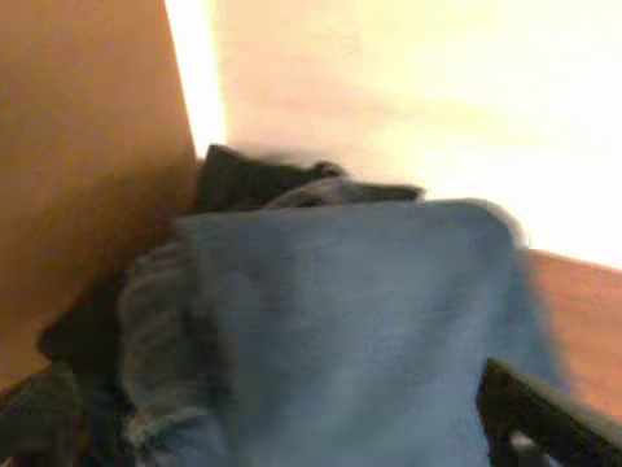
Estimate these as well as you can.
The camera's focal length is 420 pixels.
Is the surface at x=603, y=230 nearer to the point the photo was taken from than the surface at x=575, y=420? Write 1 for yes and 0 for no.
0
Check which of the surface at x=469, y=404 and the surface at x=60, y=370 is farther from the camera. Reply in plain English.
Of the surface at x=469, y=404 and the surface at x=60, y=370, the more remote from the camera is the surface at x=469, y=404.
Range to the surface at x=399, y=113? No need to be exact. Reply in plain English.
The surface at x=399, y=113 lies at roughly 36 cm from the camera.
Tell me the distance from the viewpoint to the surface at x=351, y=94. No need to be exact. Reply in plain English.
From where the picture was taken, the surface at x=351, y=94 is about 36 cm away.
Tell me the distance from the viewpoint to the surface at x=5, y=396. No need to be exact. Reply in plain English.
Along the camera's viewing axis, the surface at x=5, y=396 is 7 cm out.
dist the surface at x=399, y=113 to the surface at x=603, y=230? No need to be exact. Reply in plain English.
The estimated distance from the surface at x=603, y=230 to the surface at x=399, y=113 is 23 cm.
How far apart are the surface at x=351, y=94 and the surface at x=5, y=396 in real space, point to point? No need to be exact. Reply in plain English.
Measured point to point, the surface at x=351, y=94 and the surface at x=5, y=396 are 33 cm apart.
